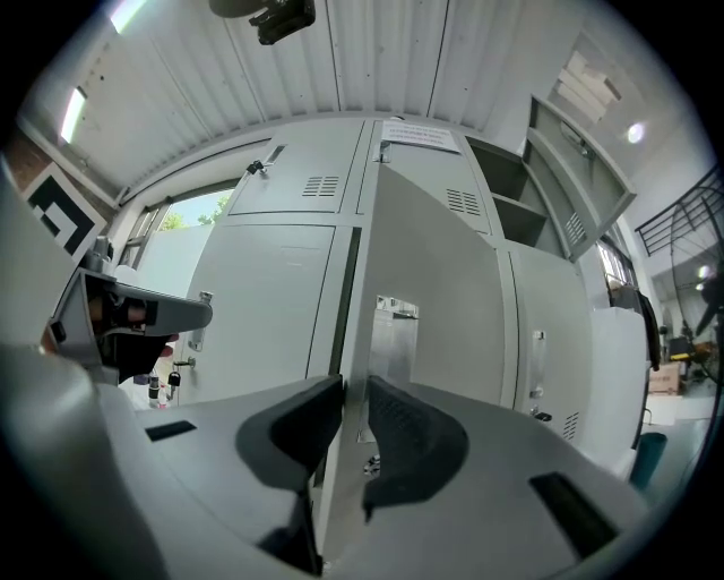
depth of pixel [312, 164]
[A] 0.178 meters
[B] 0.335 meters
=> [B]
depth of pixel [220, 330]
[A] 0.236 meters
[B] 0.397 meters
[C] 0.141 meters
[D] 0.667 meters
=> [A]
depth of pixel [207, 256]
[A] 0.169 meters
[B] 0.279 meters
[C] 0.103 meters
=> [B]
depth of pixel [234, 172]
[A] 2.880 meters
[B] 0.286 meters
[C] 0.617 meters
[D] 1.333 meters
=> [D]
depth of pixel [292, 151]
[A] 0.361 meters
[B] 0.545 meters
=> [A]
depth of pixel [479, 175]
[A] 0.315 meters
[B] 0.492 meters
=> [A]
Estimate the distance from the camera to pixel [231, 161].
[A] 2.148 meters
[B] 1.194 meters
[C] 0.664 meters
[D] 0.369 meters
=> [B]
Distance between pixel [234, 172] and pixel [220, 330] please
[A] 4.099 meters
[B] 2.014 meters
=> [B]
